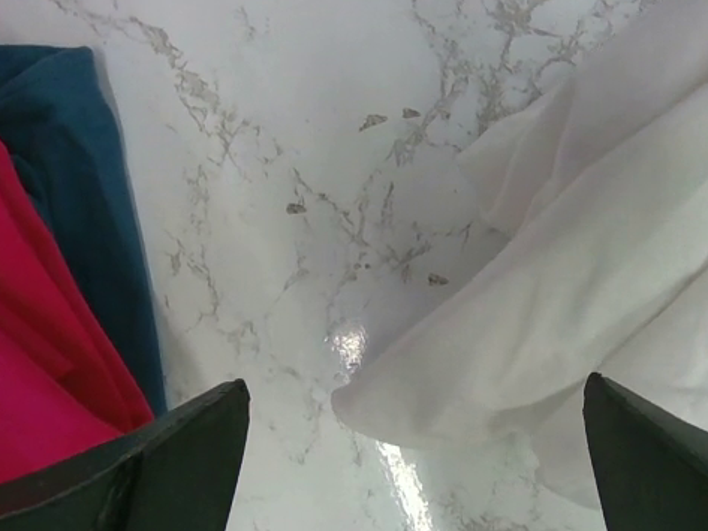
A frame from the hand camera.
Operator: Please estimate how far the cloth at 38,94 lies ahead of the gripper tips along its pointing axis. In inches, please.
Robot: approximately 7.5 inches
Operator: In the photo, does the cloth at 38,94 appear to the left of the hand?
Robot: yes
